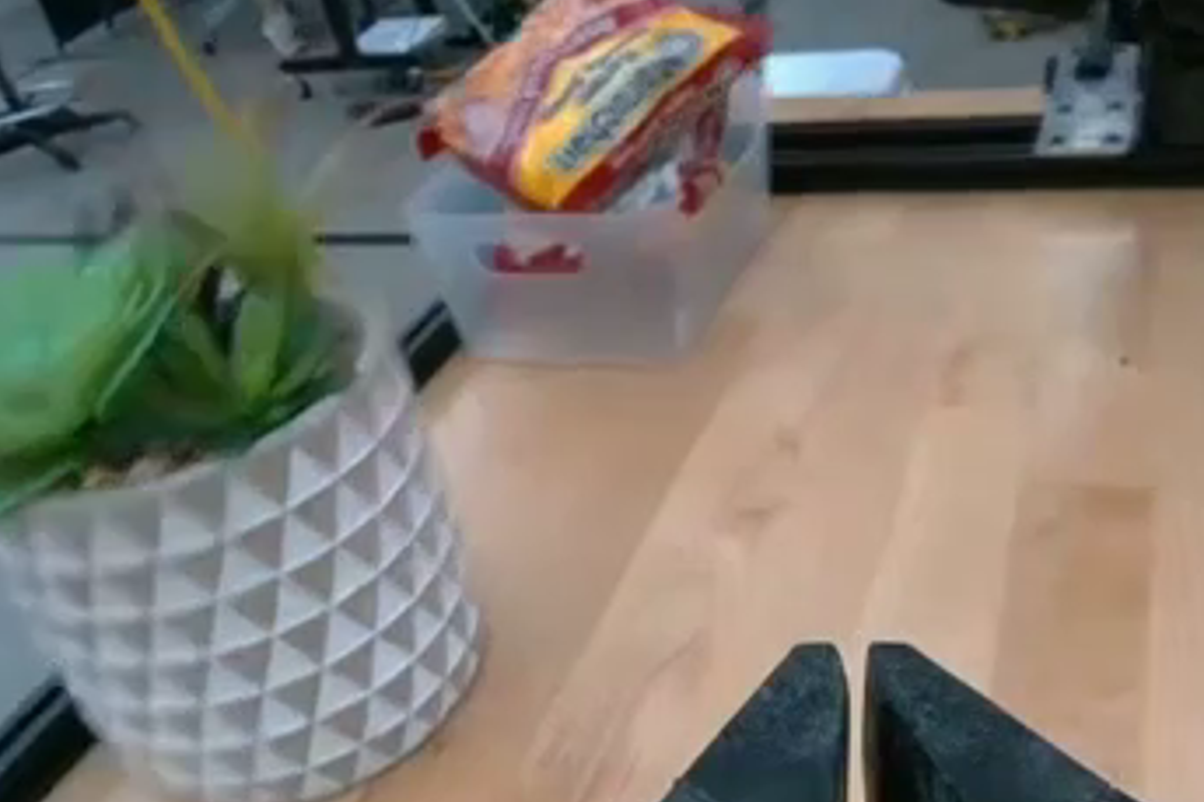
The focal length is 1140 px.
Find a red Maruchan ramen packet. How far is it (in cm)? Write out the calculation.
Pixel: (586, 103)
Opposite edges: (492, 53), (717, 143)
Size in pixels = sqrt((717 - 492)**2 + (143 - 53)**2) = 242 px
Real size ~ 11.6 cm
Depth = focal length * real size / size in pixels = 1140 * 11.6 / 242 = 54.6 cm
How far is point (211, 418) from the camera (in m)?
0.300
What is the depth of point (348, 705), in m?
0.342
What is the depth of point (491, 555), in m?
0.453
